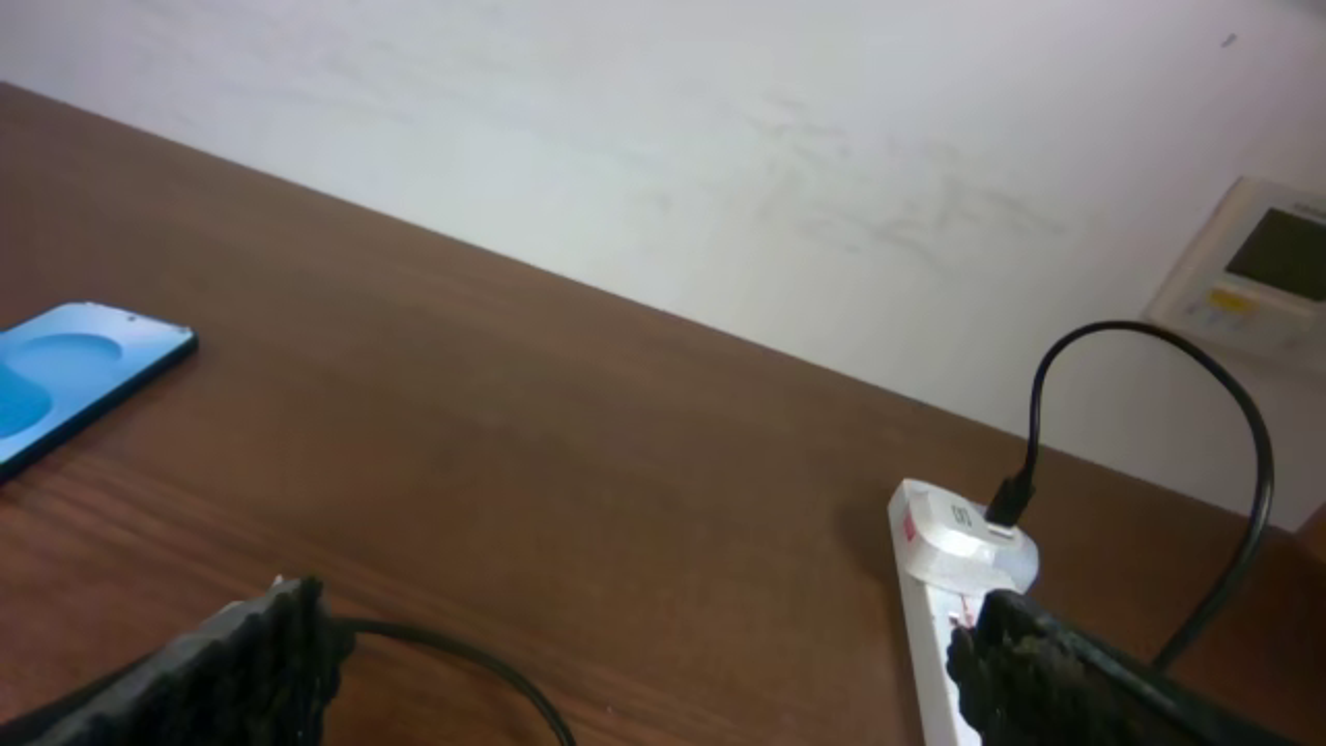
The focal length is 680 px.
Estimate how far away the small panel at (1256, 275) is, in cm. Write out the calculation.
Actual span ≈ 12.9 cm
Edge pixels: (1234, 348), (1283, 188)
Span in the image = √((1283 - 1234)² + (348 - 188)²) = 167 px
Depth = focal length · actual span / span in the image = 680 · 12.9 / 167 = 52.5 cm
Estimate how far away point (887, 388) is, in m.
0.634
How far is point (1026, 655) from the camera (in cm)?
8.0
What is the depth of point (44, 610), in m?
0.241
